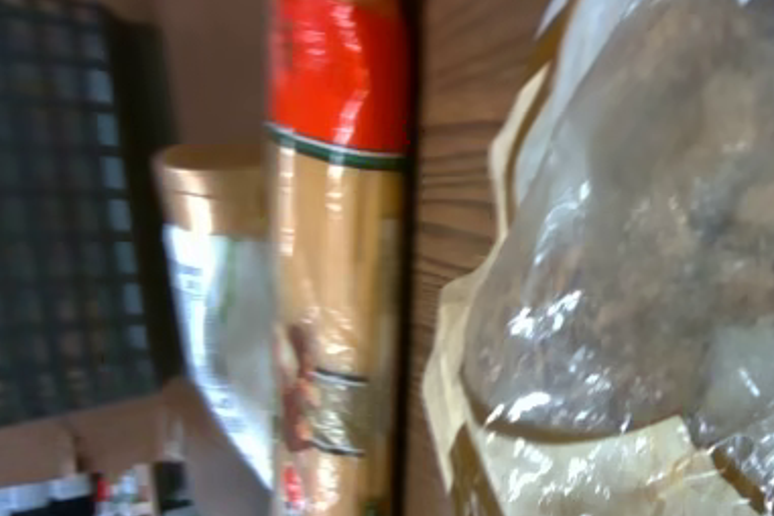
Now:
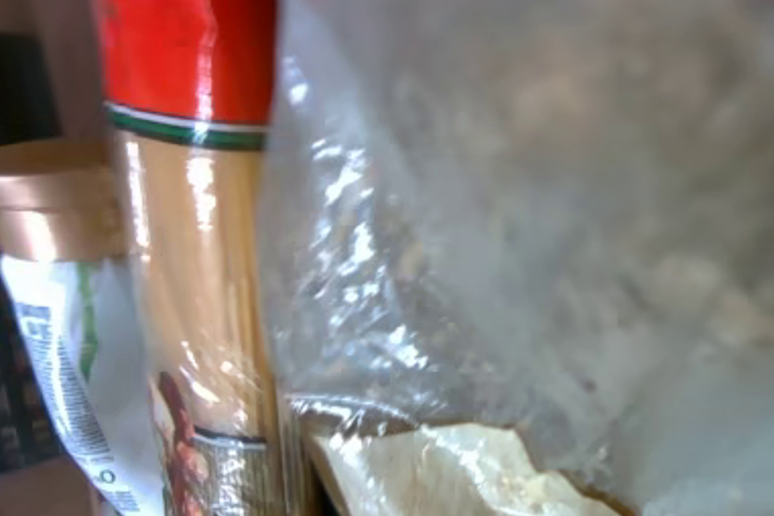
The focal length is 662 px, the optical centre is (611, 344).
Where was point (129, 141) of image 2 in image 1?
[285, 154]
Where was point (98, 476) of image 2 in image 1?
[219, 403]
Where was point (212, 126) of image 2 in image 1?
[355, 152]
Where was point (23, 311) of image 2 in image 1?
[181, 270]
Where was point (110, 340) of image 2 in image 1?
[244, 298]
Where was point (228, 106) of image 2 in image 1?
[370, 139]
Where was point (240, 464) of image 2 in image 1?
[346, 396]
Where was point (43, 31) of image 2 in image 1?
[167, 25]
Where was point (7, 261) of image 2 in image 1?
[173, 230]
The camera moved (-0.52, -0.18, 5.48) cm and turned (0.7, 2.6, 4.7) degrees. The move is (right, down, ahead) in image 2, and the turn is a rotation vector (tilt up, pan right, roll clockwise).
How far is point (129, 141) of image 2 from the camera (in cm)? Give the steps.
In image 1: (285, 154)
Lens distortion: small
Corrected for the turn = (285, 154) rotated by (-0.7, -2.6, -4.7) degrees = (233, 187)
Disparity in x = 233 - 129 = 104 px
Pixels from centre = 233 - 611 = -378 px
Depth = (focal length * move right - pixels from centre * move ahead) / disparity = (662 * (-0.52) - (-378) * 5.48) / 104 = (-344.24 - (-2071.44)) / 104 = 1727.2 / 104 = 16.6 cm
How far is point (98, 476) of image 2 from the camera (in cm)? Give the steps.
In image 1: (219, 403)
Lens distortion: small
Corrected for the turn = (219, 403) rotated by (-0.7, -2.6, -4.7) degrees = (183, 447)
Disparity in x = 183 - 98 = 85 px
Pixels from centre = 183 - 611 = -428 px
Depth = (focal length * move right - pixels from centre * move ahead) / disparity = (662 * (-0.52) - (-428) * 5.48) / 85 = (-344.24 - (-2345.44)) / 85 = 2001.2 / 85 = 23.5 cm
